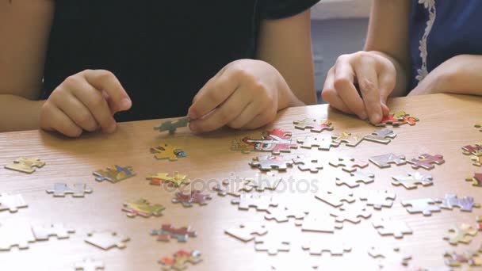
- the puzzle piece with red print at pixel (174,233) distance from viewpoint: 27.6 inches
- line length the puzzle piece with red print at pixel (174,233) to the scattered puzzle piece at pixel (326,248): 4.7 inches
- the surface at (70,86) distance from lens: 34.4 inches
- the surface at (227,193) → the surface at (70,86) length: 8.6 inches
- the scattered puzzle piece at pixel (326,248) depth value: 26.8 inches
